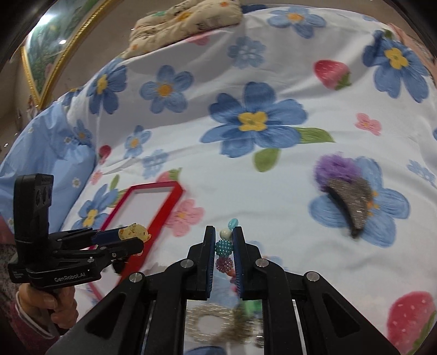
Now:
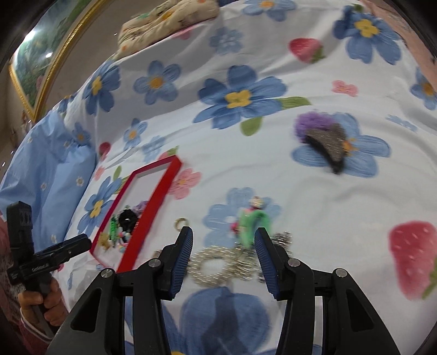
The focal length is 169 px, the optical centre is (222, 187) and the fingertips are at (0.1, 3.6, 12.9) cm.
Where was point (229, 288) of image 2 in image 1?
[223, 349]
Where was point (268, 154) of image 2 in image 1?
[282, 201]
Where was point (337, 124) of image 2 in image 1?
[362, 176]
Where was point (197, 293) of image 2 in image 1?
[193, 350]
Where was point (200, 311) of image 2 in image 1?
out of view
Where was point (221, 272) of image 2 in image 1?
[217, 333]
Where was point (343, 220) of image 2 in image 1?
[351, 293]
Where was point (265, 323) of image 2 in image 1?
out of view
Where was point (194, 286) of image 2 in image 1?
[191, 340]
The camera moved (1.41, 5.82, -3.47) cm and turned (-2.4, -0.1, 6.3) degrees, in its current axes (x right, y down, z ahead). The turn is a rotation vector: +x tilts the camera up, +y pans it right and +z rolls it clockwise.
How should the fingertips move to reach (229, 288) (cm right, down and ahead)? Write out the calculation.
Match in image 1: (223, 349)
Lens distortion: too large to triangulate
Estimated depth ≈ 15.7 cm
Right of the camera ≈ 0.7 cm
Down from the camera ≈ 10.8 cm
Offset = (right, down, depth) - fingertips = (0.7, 10.8, 15.7) - (0.1, 3.6, 12.9) = (0.6, 7.2, 2.8) cm
Would closing now pinch that exact spot? no
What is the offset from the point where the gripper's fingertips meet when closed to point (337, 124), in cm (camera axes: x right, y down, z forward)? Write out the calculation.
Match in image 1: (362, 176)
Lens distortion: too large to triangulate
Estimated depth ≈ 19.6 cm
Right of the camera ≈ 17.4 cm
Down from the camera ≈ -9.4 cm
Offset = (right, down, depth) - fingertips = (17.4, -9.4, 19.6) - (0.1, 3.6, 12.9) = (17.3, -13.0, 6.7) cm
Would closing now pinch that exact spot? no
